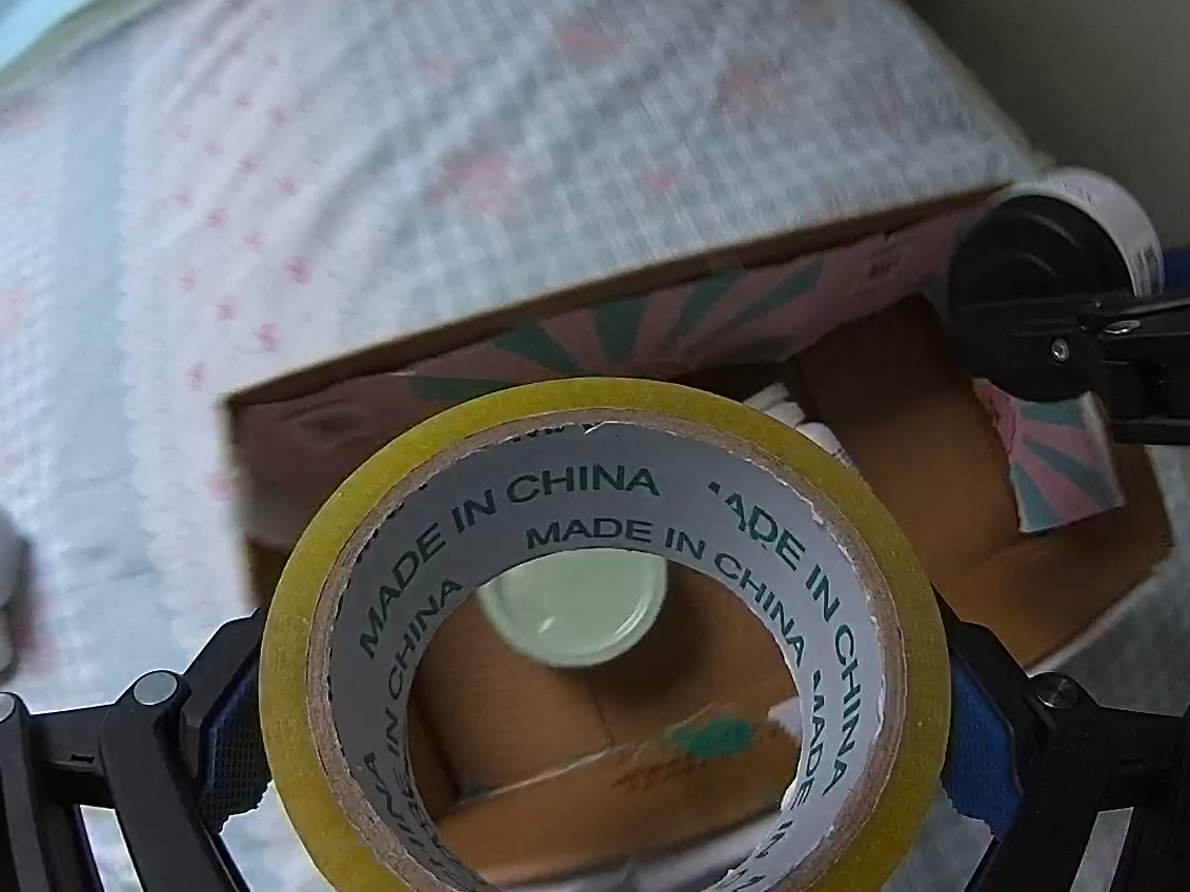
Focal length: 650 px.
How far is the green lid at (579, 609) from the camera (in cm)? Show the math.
Physical size: about 6.5 cm
Edge pixels: (487, 619), (664, 600)
Size in the image = sqrt((664 - 487)^2 + (619 - 600)^2) = 178 px
Distance = focal length * physical size / size in the image = 650 * 6.5 / 178 = 23.7 cm
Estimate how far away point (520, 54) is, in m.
0.361
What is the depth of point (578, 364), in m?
0.247
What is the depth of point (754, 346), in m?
0.275
